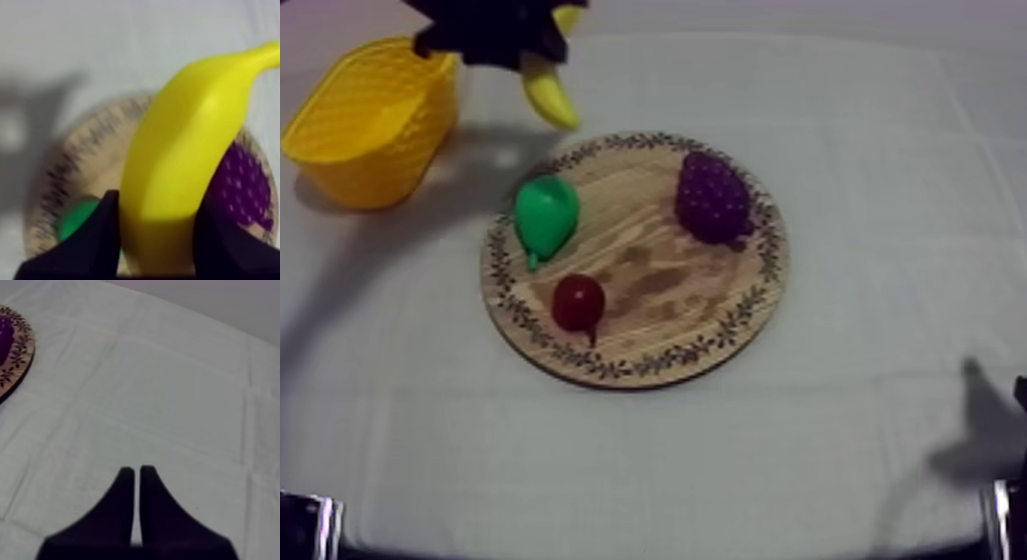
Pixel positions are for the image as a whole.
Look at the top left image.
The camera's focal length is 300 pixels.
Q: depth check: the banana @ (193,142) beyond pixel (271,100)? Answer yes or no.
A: No.
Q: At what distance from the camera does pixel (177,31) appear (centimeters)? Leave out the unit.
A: 37.7
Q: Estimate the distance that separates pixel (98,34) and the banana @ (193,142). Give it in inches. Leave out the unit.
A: 11.2
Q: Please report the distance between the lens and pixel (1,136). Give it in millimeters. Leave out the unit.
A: 304
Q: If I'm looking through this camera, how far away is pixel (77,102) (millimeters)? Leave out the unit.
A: 330
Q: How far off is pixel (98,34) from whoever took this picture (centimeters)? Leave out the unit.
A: 34.2
